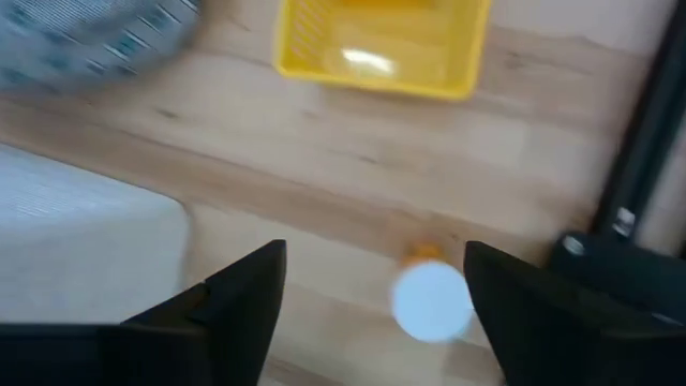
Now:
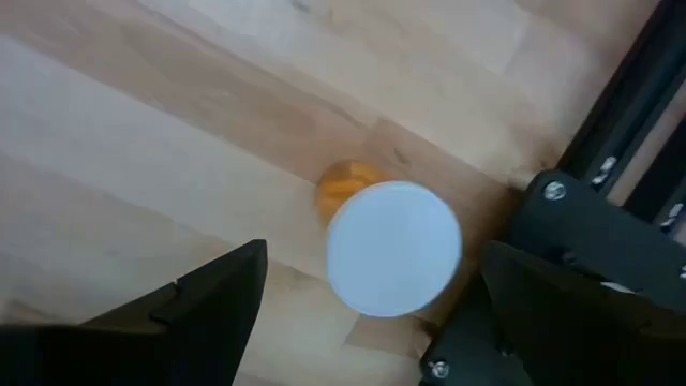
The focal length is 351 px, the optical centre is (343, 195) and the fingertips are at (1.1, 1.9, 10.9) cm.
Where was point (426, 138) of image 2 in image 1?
[469, 220]
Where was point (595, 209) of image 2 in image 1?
[614, 254]
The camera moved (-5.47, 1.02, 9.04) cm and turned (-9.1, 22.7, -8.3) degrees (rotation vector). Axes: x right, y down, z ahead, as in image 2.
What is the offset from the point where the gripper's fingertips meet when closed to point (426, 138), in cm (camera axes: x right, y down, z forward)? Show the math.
Same point in image 1: (469, 220)
Lens distortion: small
Corrected for the turn = (469, 220) rotated by (9.1, -22.7, 8.3) degrees = (324, 171)
Shift in x = 324 - 426 = -102 px
Pixels from centre = 324 - 343 = -19 px
Depth = (focal length * move right - pixels from centre * move ahead) / shift = (351 * (-5.47) - (-19) * 9.04) / (-102) = (-1919.97 - (-171.76)) / (-102) = -1748.21 / (-102) = 17.1 cm
Right of the camera = (x - centre x) * depth / focal length = (426 - 343) * 17.1 / 351 = 4.0 cm
Down from the camera = (y - centre y) * depth / focal length = (138 - 195) * 17.1 / 351 = -2.8 cm
From the fingertips = (right, down, depth) - fingertips = (4.0, -2.8, 17.1) - (1.1, 1.9, 10.9) = (2.9, -4.7, 6.2) cm
If I closed now, would that point be between the fingertips? no
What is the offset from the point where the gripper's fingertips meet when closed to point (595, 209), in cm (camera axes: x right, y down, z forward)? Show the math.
Same point in image 1: (614, 254)
Lens distortion: small
Corrected for the turn = (614, 254) rotated by (9.1, -22.7, 8.3) degrees = (429, 214)
Shift in x = 429 - 595 = -166 px
Pixels from centre = 429 - 343 = 86 px
Depth = (focal length * move right - pixels from centre * move ahead) / shift = (351 * (-5.47) - 86 * 9.04) / (-166) = (-1919.97 - 777.44) / (-166) = -2697.41 / (-166) = 16.2 cm
Right of the camera: about 11.8 cm
Down from the camera: about 0.7 cm
From the fingertips = (right, down, depth) - fingertips = (11.8, 0.7, 16.2) - (1.1, 1.9, 10.9) = (10.7, -1.2, 5.3) cm
If I closed now, would that point be between the fingertips? no
